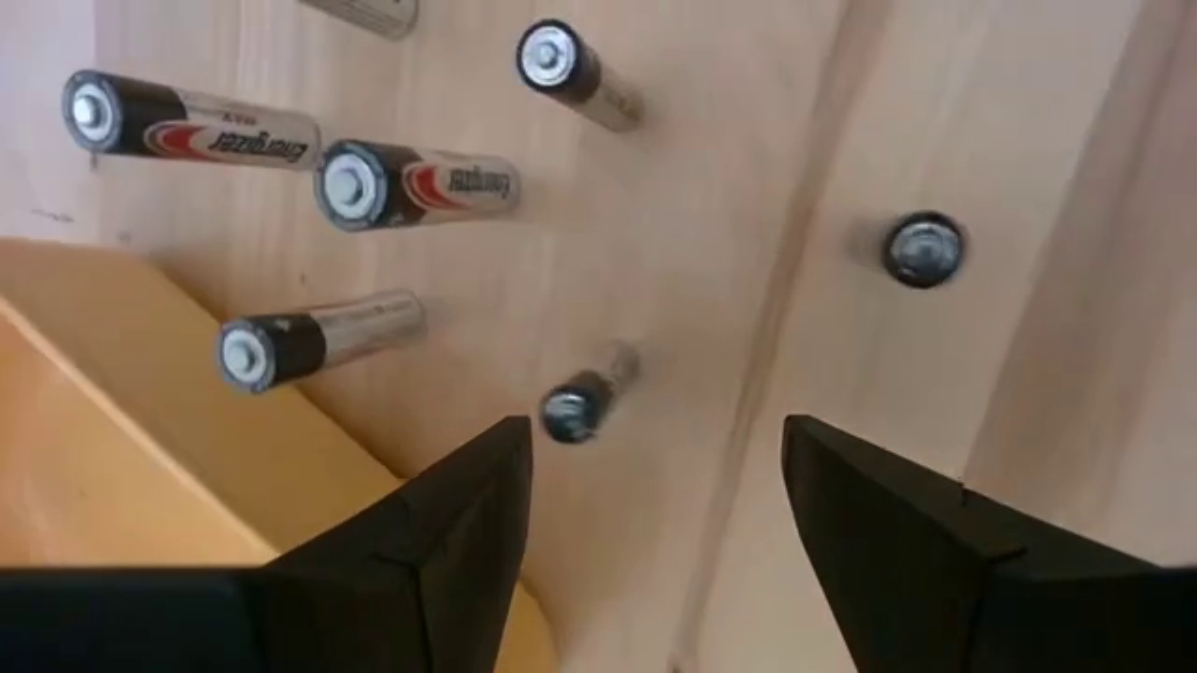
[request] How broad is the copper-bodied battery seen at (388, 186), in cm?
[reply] Close to 1.3 centimetres.
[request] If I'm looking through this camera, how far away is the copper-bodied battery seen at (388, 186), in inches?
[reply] That's 3.8 inches.
